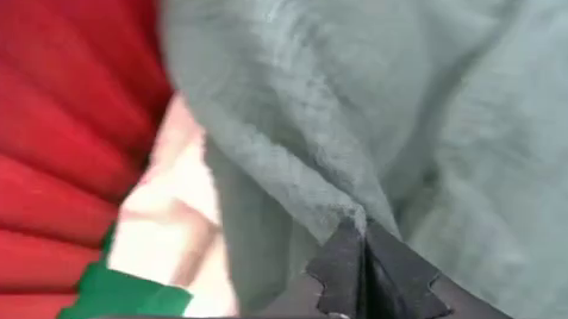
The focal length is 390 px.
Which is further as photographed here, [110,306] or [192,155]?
[110,306]

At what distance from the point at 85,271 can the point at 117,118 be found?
0.377ft

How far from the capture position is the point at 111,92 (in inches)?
8.73

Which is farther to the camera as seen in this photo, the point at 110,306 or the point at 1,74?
the point at 110,306

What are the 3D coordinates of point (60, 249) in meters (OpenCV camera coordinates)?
(-0.133, 0.054, 0.236)

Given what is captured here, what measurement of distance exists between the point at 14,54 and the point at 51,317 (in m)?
0.18

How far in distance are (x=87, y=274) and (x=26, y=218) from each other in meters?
0.08

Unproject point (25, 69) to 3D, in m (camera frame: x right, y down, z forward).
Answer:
(-0.109, -0.038, 0.171)

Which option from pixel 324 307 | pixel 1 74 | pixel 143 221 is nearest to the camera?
pixel 324 307

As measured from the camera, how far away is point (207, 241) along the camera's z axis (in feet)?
0.70

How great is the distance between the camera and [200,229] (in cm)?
20.9

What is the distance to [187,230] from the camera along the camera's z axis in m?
0.21

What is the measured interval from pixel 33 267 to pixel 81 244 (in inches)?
1.38

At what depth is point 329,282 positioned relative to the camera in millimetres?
68

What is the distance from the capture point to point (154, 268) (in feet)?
0.67

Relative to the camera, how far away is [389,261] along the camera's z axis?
0.08m

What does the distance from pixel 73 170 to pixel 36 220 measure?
0.03m

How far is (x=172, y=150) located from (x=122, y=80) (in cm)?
5.1

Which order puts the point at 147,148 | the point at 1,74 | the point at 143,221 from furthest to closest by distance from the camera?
the point at 147,148 > the point at 143,221 > the point at 1,74

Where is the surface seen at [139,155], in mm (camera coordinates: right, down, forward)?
(-100, -3, 275)

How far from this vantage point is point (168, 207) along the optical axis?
20.7 cm

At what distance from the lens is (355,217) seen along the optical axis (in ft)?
0.36

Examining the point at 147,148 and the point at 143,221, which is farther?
the point at 147,148
